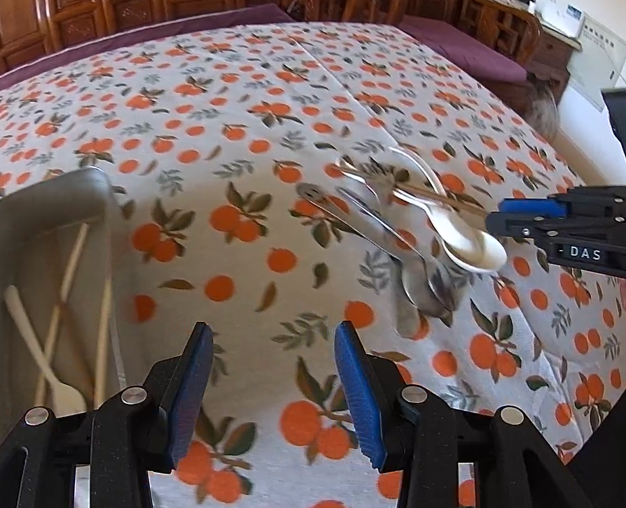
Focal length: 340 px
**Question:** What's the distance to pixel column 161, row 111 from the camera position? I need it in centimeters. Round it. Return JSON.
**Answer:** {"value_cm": 35}

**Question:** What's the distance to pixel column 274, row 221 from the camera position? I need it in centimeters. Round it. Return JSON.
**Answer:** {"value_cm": 27}

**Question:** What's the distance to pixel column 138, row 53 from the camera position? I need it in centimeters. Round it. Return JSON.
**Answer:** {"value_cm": 47}

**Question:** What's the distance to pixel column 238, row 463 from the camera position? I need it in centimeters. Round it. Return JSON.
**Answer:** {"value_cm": 16}

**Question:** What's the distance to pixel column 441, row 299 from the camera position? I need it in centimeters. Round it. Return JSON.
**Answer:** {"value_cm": 24}

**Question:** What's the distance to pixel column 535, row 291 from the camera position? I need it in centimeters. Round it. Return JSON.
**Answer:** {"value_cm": 26}

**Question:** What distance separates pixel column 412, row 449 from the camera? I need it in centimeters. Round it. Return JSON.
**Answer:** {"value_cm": 7}

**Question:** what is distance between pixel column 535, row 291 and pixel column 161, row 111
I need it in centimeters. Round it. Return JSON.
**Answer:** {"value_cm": 44}

